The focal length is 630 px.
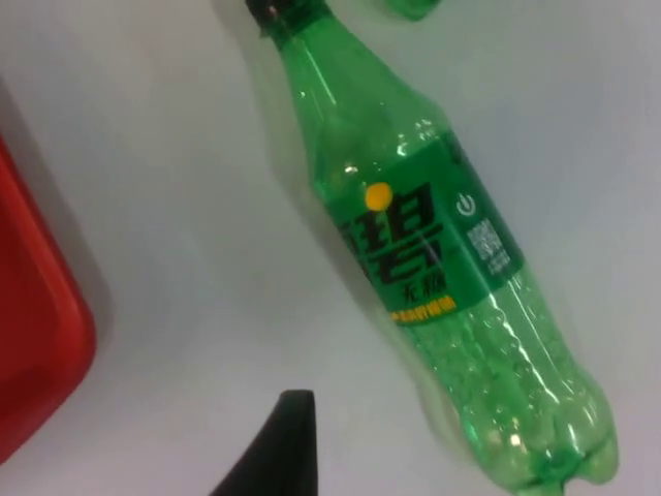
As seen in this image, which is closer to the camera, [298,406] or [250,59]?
[298,406]

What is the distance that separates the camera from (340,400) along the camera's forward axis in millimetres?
283

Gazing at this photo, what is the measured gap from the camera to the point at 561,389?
26.0cm

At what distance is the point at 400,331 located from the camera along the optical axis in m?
0.29

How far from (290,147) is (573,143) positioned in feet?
0.48

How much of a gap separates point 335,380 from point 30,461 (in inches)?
4.92

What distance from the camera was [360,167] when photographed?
233 mm

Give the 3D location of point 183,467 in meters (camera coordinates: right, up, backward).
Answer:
(-0.062, -0.086, -0.263)

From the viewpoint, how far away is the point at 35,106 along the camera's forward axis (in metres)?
0.25

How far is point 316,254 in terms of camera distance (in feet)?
0.92

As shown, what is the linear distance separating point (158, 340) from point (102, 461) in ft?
0.17

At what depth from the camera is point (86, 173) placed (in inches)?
9.91

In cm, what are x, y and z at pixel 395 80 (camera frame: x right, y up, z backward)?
(2.3, 6.9, -24.5)

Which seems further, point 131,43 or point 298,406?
point 131,43

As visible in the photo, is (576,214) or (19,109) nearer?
(19,109)

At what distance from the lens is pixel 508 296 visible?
239 millimetres

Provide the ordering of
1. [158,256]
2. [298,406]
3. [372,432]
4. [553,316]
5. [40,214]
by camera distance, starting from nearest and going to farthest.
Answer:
[298,406] → [40,214] → [158,256] → [372,432] → [553,316]

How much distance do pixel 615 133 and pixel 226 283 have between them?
214 mm

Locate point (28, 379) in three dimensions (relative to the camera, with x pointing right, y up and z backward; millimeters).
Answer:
(-114, -45, -238)

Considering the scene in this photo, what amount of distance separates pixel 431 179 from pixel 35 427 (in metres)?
0.18

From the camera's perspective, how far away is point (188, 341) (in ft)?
0.86

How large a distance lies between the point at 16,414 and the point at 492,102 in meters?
0.24

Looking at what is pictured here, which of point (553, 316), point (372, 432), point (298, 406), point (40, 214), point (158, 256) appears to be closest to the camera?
point (298, 406)
